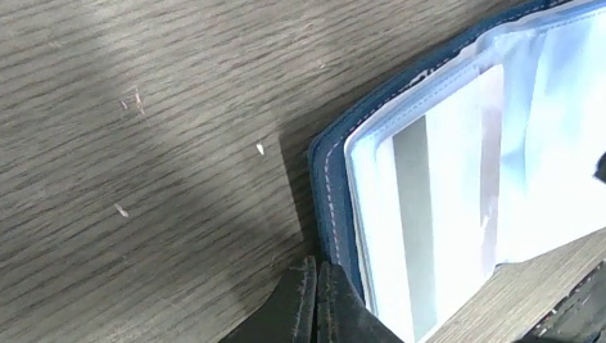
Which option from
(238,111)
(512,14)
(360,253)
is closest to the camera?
(238,111)

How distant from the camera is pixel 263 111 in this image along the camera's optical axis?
0.424ft

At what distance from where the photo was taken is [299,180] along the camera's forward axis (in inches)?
5.64

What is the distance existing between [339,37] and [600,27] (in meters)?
0.094

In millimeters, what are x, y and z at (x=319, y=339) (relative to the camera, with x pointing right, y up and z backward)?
(3, -28, -91)

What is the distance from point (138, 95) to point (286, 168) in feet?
0.142

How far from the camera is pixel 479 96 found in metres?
0.159

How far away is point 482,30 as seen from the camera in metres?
0.164

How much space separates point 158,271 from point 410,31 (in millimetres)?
89

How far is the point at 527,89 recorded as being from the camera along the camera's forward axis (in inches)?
6.80

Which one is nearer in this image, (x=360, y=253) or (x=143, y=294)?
(x=143, y=294)

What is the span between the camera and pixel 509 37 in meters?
0.160

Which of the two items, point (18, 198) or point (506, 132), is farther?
point (506, 132)

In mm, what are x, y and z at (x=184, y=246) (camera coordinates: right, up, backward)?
(-27, -17, -128)

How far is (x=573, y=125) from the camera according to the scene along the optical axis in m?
0.190

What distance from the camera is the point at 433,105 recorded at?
0.477 ft

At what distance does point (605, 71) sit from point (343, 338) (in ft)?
0.487

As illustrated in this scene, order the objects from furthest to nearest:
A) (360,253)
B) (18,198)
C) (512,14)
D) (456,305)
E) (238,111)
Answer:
(456,305), (512,14), (360,253), (238,111), (18,198)

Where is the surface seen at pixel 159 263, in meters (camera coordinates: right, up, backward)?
(-0.032, -0.021, -0.126)

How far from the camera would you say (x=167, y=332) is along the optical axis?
0.133 m

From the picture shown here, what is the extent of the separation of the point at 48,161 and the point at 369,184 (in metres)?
0.073

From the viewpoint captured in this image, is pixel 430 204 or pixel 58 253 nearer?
pixel 58 253

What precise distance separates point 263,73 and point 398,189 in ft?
0.160
